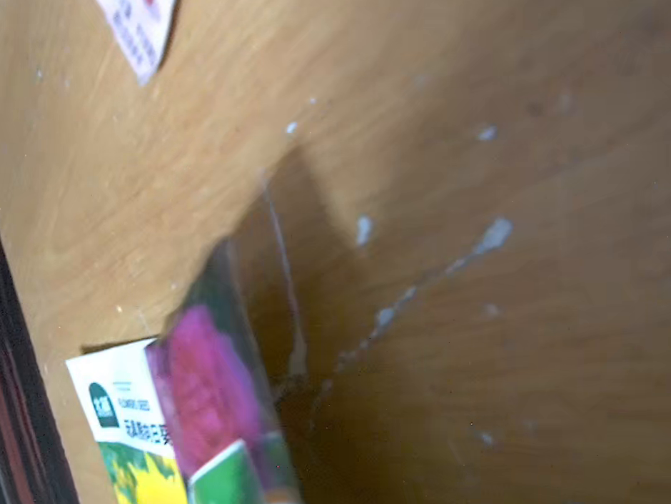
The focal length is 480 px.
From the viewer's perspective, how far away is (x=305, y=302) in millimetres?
104

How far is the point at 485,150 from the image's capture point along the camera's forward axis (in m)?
0.071

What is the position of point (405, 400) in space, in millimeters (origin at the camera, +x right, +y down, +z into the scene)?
(13, 26, 88)

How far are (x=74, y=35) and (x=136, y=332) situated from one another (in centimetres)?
10.4

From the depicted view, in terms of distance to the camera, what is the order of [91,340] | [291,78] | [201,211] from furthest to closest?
[91,340], [201,211], [291,78]

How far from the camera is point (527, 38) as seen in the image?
6.6 cm

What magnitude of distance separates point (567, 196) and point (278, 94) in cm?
6.0

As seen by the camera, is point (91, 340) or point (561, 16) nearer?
point (561, 16)

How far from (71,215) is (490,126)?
20.1 cm

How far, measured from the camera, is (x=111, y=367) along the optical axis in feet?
0.651

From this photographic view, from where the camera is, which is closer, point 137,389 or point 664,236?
point 664,236

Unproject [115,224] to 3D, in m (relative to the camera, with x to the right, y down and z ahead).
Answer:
(-0.084, -0.010, 0.177)

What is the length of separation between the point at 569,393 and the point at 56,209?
0.779ft

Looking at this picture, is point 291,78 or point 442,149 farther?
point 291,78

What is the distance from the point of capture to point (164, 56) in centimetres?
13.1

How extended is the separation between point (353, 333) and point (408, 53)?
4.7cm

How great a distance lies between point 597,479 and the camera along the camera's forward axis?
6.6 centimetres

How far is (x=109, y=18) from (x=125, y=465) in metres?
0.178

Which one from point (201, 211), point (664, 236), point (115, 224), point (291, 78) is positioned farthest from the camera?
point (115, 224)

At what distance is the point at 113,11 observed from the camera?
14.2cm

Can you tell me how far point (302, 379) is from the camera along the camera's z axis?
0.360ft

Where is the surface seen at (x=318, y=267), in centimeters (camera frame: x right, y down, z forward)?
(-0.4, 0.3, 10.0)

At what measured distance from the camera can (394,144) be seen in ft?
0.271
